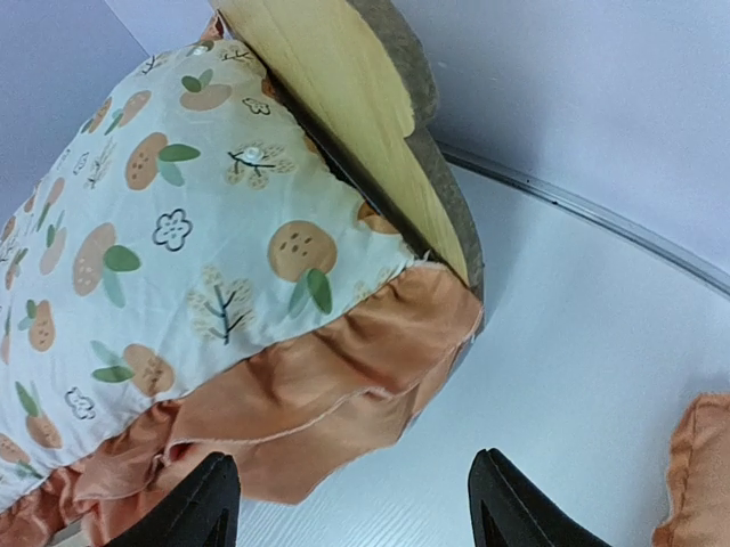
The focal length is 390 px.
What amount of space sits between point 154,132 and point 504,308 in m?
0.283

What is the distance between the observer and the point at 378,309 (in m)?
0.201

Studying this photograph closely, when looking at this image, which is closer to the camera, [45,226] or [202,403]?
[202,403]

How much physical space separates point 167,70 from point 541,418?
1.254 ft

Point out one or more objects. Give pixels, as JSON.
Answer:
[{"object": "headboard", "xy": [331, 80]}]

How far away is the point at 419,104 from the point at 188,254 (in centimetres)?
14.3

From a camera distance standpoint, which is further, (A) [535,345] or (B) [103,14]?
(B) [103,14]

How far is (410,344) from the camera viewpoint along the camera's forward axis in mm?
196

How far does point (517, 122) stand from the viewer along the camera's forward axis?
30.0cm

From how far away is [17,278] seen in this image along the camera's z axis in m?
0.225

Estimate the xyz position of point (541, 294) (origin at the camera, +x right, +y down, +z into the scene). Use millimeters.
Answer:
(148, 16, 291)

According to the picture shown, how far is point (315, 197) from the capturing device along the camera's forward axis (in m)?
0.204

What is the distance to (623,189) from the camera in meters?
0.278

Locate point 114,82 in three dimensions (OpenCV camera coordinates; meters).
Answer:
(-0.461, -0.365, 0.588)

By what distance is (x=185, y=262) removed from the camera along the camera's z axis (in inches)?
7.36

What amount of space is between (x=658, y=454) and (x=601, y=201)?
0.732 feet

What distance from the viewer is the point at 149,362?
189mm

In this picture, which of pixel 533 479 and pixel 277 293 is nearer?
pixel 277 293
